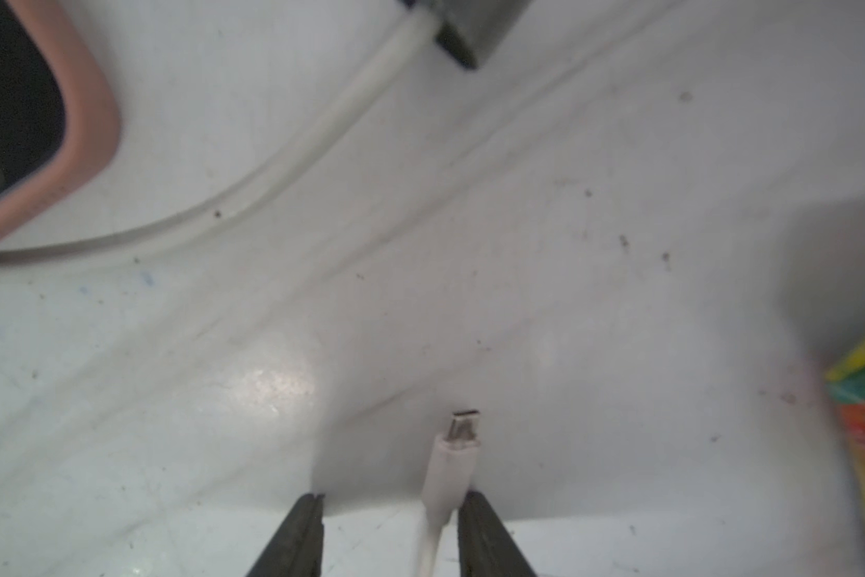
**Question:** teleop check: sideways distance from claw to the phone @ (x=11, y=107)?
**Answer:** The side-to-side move that centers the gripper on the phone @ (x=11, y=107) is 6.1 cm to the left.

